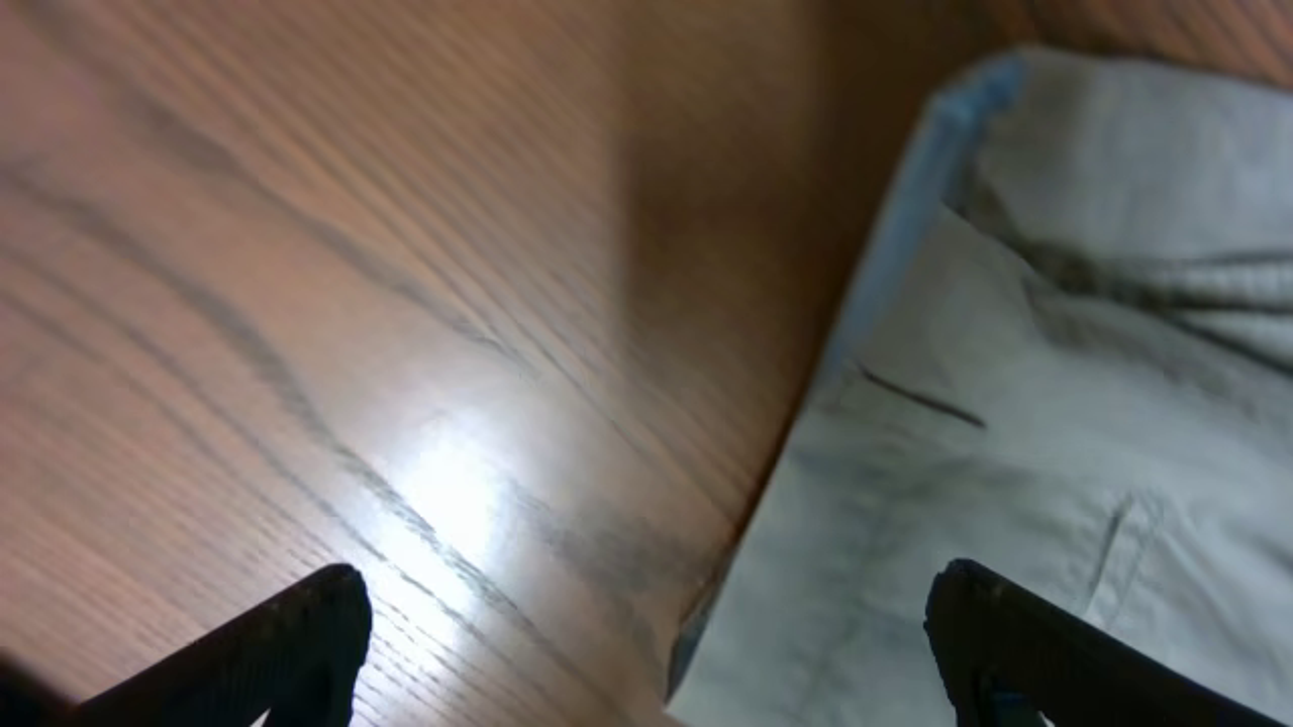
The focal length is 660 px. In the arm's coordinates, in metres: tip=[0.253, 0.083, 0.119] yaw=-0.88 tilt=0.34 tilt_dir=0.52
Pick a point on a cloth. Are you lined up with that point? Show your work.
Cloth: at (1039, 435)
Spot straight below the gripper: (625, 414)
Gap right in the image: about 0.131 m
Gap up in the image: about -0.002 m
Image right, in the arm's axes = (cos(yaw), sin(yaw)) = (cos(-0.88), sin(-0.88)) = (0.637, -0.771)
Image up, in the arm's axes = (-sin(yaw), cos(yaw)) = (0.771, 0.637)
Move = gap right * image right + gap up * image up = 0.131 * (0.637, -0.771) + (-0.002) * (0.771, 0.637) = (0.082, -0.102) m
New position = tip + move = (0.253, 0.083) + (0.082, -0.102) = (0.335, -0.019) m
Length of the move = sqrt(0.082^2 + (-0.102)^2) = 0.131 m
Lined up (within 0.02 m)? 0.131 >= 0.02, so no
